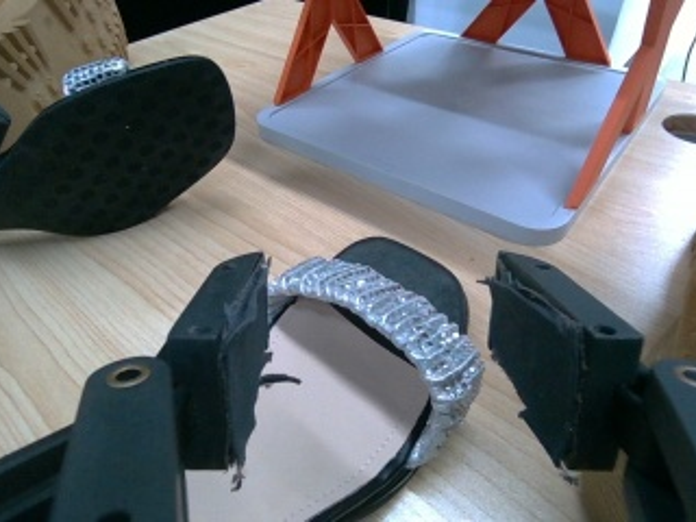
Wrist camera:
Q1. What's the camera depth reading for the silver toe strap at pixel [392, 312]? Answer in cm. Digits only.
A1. 16.8

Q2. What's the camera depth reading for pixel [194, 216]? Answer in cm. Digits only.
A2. 29.5

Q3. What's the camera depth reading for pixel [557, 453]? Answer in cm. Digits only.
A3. 8.3

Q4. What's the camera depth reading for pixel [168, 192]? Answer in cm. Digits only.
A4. 28.2

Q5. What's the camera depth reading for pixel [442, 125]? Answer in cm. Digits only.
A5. 35.3

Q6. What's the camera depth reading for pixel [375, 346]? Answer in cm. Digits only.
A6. 19.8

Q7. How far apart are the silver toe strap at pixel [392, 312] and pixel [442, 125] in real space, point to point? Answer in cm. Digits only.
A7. 22.7

